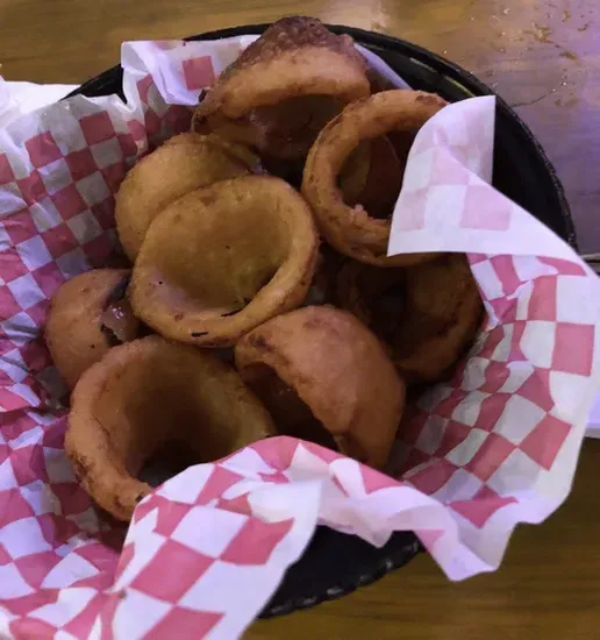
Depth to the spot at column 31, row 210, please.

approximately 552 millimetres

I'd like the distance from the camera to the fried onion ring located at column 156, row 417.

approximately 516 millimetres

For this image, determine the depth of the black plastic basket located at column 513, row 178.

approximately 510 millimetres

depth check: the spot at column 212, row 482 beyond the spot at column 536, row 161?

no

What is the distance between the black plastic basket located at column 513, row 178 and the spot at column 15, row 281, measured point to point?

approximately 224 millimetres

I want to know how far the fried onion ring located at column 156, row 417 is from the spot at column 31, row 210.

approximately 116 millimetres

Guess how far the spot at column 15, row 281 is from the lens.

approximately 540 millimetres

